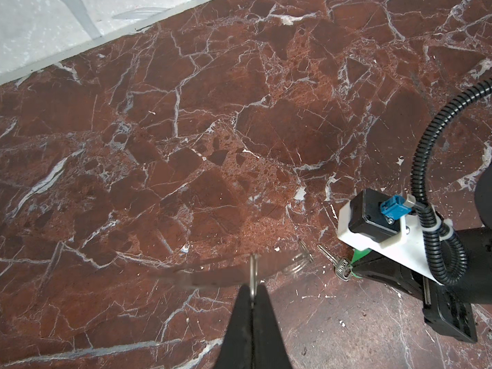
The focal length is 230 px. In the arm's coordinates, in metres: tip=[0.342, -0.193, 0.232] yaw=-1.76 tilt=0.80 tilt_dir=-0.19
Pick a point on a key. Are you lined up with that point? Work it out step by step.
Key: pixel (341, 264)
Going straight down, the gripper lands at: (251, 267)
Gap right in the image ≈ 0.118 m
Gap up in the image ≈ 0.002 m
Image right, in the arm's axes = (cos(yaw), sin(yaw)) = (cos(-1.76), sin(-1.76)) = (-0.188, -0.982)
Image up, in the arm's axes = (-sin(yaw), cos(yaw)) = (0.982, -0.188)
Move = gap right · image right + gap up · image up = 0.118 · (-0.188, -0.982) + 0.002 · (0.982, -0.188) = (-0.020, -0.116) m
Target = tip + move = (0.342, -0.193) + (-0.020, -0.116) = (0.322, -0.309) m
Length of the move = √((-0.020)² + (-0.116)²) = 0.118 m
Lined up (within 0.02 m)? 0.118 ≥ 0.02, so no
